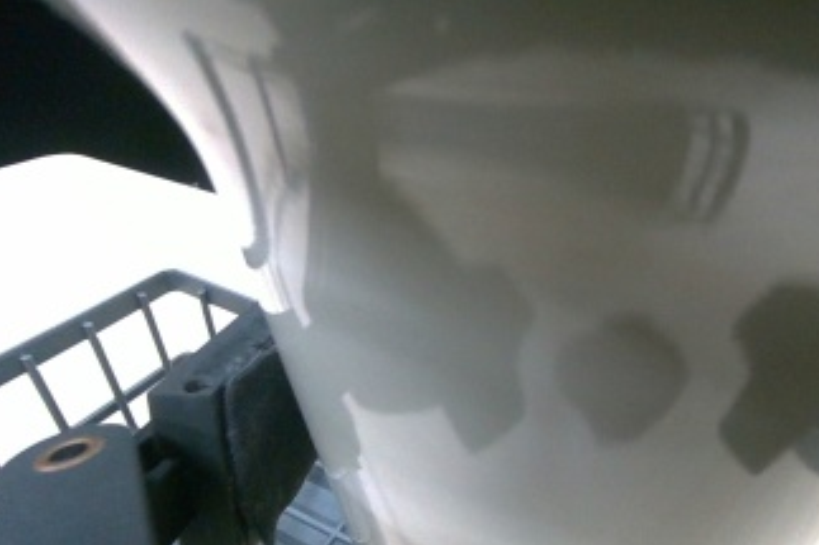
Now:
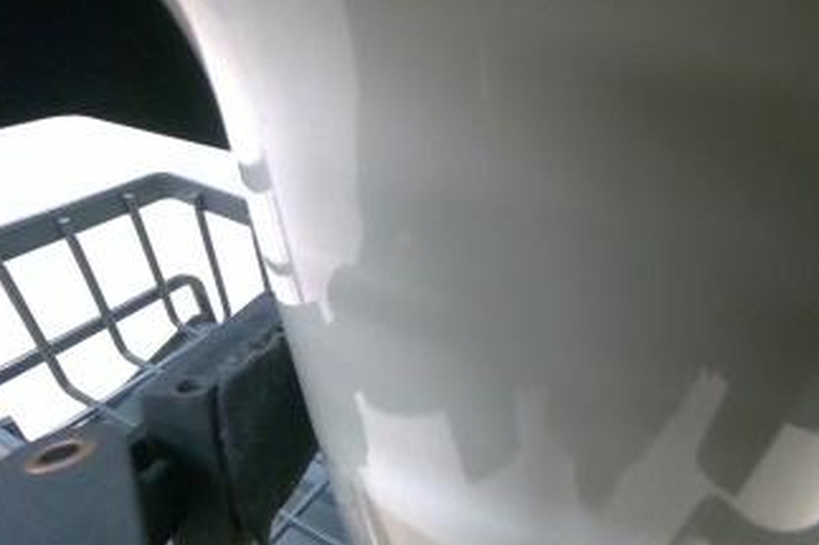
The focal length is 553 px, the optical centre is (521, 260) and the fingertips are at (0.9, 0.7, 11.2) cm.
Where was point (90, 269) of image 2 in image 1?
[107, 361]
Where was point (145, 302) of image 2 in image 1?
[153, 382]
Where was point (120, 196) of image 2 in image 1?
[134, 295]
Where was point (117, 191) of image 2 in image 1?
[131, 291]
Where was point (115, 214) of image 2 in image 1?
[130, 311]
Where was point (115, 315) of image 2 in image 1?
[127, 397]
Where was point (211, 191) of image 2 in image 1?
[218, 289]
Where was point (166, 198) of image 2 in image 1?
[173, 291]
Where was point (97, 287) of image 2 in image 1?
[113, 375]
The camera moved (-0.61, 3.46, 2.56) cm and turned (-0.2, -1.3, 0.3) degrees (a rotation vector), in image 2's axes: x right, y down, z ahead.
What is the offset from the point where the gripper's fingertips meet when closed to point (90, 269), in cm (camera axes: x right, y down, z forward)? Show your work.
In image 1: (107, 361)
Lens distortion: small
Without the rotation = (107, 361) rotated by (0.2, 1.3, -0.3) degrees = (127, 359)
Disparity in y = 359 − 269 = 90 px
Pixels from centre = 359 − 260 = 99 px
Depth = (focal length × move down − pixels from centre × move ahead) / disparity = (553 × 3.46 − 99 × 2.56) / 90 = (1913.38 − 253.44) / 90 = 1659.94 / 90 = 18.4 cm
Right of the camera ≈ -14.5 cm
Down from the camera ≈ 0.3 cm
Offset = (right, down, depth) − fingertips = (-14.5, 0.3, 18.4) − (0.9, 0.7, 11.2) = (-15.4, -0.4, 7.2) cm
Would the fingertips close on that exact spot? no
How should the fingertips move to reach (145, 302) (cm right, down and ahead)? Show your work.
In image 1: (153, 382)
Lens distortion: small
Without the rotation = (153, 382) rotated by (0.2, 1.3, -0.3) degrees = (172, 380)
Disparity in y = 380 − 302 = 78 px
Pixels from centre = 380 − 260 = 120 px
Depth = (focal length × move down − pixels from centre × move ahead) / disparity = (553 × 3.46 − 120 × 2.56) / 78 = (1913.38 − 307.2) / 78 = 1606.18 / 78 = 20.6 cm
Right of the camera ≈ -14.2 cm
Down from the camera ≈ 1.6 cm
Offset = (right, down, depth) − fingertips = (-14.2, 1.6, 20.6) − (0.9, 0.7, 11.2) = (-15.1, 0.9, 9.4) cm
Would the fingertips close on that exact spot? no
